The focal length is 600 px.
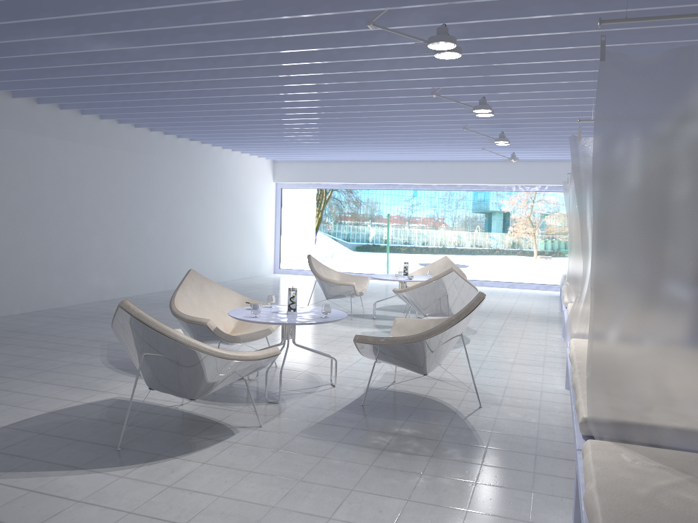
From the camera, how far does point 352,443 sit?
322cm

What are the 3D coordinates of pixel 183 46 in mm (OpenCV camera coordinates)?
(-1325, -1723, 4844)

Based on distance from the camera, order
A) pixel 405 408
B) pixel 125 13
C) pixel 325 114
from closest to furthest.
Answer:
pixel 405 408 < pixel 125 13 < pixel 325 114

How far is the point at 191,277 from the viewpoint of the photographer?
489cm

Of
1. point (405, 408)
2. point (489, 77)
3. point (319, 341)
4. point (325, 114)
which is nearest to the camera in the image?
point (405, 408)

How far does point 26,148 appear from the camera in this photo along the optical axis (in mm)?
7004

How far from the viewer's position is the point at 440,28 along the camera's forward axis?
3.55 m

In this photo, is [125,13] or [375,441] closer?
[375,441]

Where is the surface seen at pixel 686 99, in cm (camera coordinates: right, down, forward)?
(125, -60, 223)

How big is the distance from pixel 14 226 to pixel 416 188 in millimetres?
7536

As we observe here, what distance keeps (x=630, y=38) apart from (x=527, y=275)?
9497mm

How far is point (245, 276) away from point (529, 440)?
9336mm

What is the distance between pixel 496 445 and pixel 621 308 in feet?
4.12

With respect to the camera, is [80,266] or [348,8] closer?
[348,8]

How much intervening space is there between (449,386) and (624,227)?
2.39m

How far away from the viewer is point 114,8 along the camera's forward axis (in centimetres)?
379

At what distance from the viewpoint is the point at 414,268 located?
14025 mm

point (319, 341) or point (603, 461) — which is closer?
point (603, 461)

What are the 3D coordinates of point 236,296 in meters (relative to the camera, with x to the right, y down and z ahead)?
(-0.94, 0.29, 5.07)

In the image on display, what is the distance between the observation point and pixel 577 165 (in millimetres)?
4434

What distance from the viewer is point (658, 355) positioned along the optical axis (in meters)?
2.29

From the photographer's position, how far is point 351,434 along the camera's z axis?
3365 millimetres

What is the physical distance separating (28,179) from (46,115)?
82 centimetres
